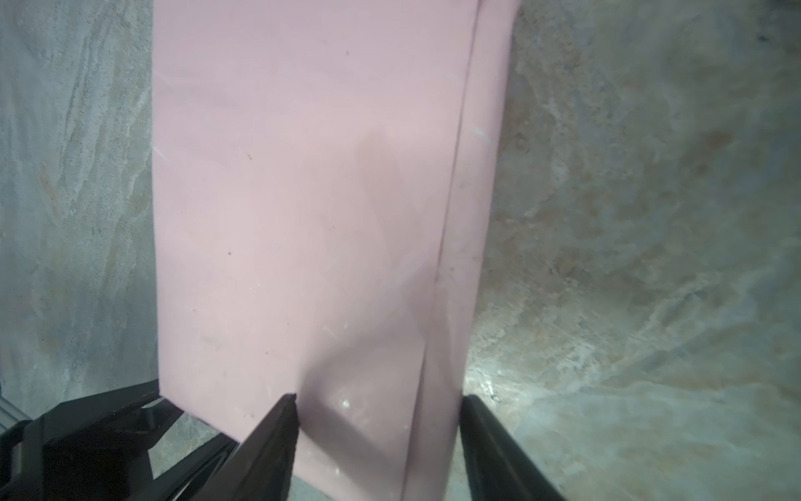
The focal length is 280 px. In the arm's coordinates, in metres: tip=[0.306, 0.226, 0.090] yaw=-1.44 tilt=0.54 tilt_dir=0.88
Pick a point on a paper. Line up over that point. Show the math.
Paper: at (326, 110)
Spot straight below the gripper: (426, 330)
Error right in the image ≈ -0.012 m
Error up in the image ≈ 0.090 m
Image right, in the arm's axes = (cos(yaw), sin(yaw)) = (cos(-1.44), sin(-1.44)) = (0.130, -0.991)
Image up, in the arm's axes = (-sin(yaw), cos(yaw)) = (0.991, 0.130)
Move = error right · image right + error up · image up = -0.012 · (0.130, -0.991) + 0.090 · (0.991, 0.130) = (0.088, 0.024) m
Goal = tip + move = (0.306, 0.226) + (0.088, 0.024) = (0.394, 0.250) m
Distance to move = √(0.088² + 0.024²) = 0.091 m
Lined up already (within 0.02 m)? 0.091 ≥ 0.02, so no
